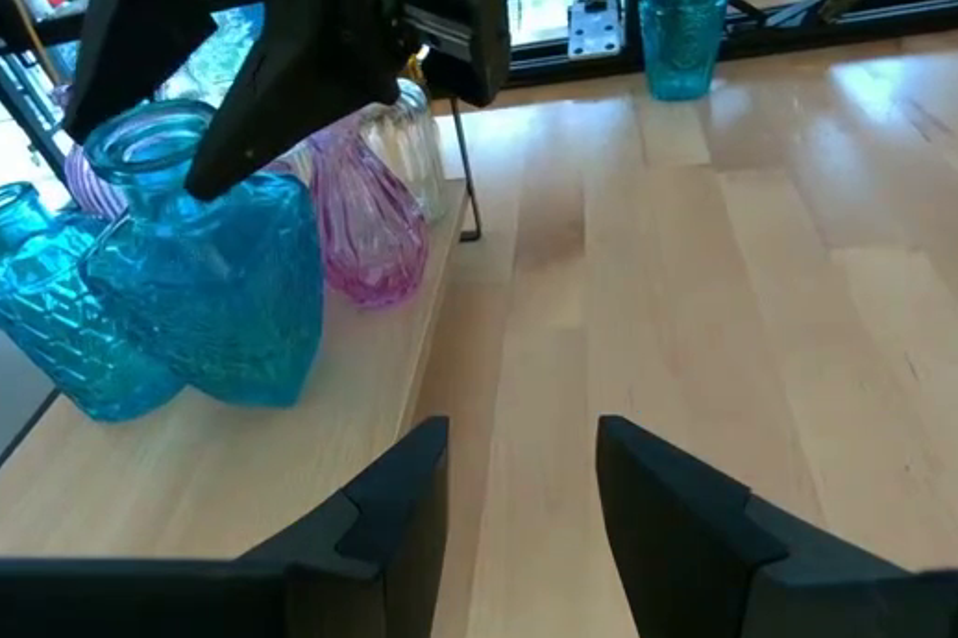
- 28 centimeters forward along the gripper axis — would that still leave it short of the pink vase seen at (368, 230)?
(1) Yes
(2) No
- 2
- In the gripper's own coordinates, how far up or down is the pink vase seen at (368, 230) from its approach axis?
- up by 0.5 centimeters
- Where does the pink vase seen at (368, 230) sit, left or right, with respect to the gripper?
(1) right
(2) left
- 2
